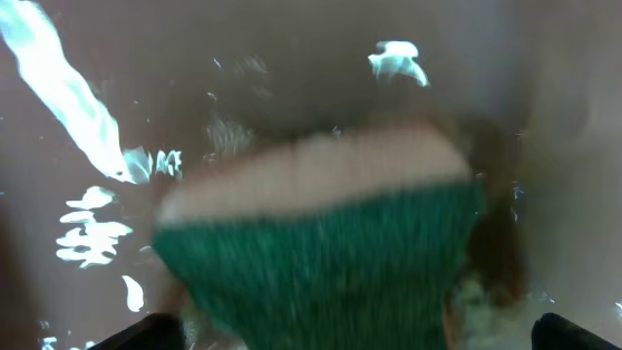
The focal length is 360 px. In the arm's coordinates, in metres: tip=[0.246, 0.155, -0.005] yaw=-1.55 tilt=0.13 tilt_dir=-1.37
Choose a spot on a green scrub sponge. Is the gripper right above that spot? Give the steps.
Green scrub sponge: at (324, 268)
Going straight down, the gripper lands at: (354, 329)
Gap right in the image ≈ -0.007 m
Gap up in the image ≈ 0.027 m
Image right, in the arm's axes = (cos(yaw), sin(yaw)) = (cos(-1.55), sin(-1.55)) = (0.021, -1.000)
Image up, in the arm's axes = (-sin(yaw), cos(yaw)) = (1.000, 0.021)
Move = gap right × image right + gap up × image up = -0.007 × (0.021, -1.000) + 0.027 × (1.000, 0.021) = (0.027, 0.008) m
New position = tip + move = (0.246, 0.155) + (0.027, 0.008) = (0.273, 0.163) m
Distance to move = √(0.027² + 0.008²) = 0.028 m
Lined up (within 0.02 m)? 0.028 ≥ 0.02, so no
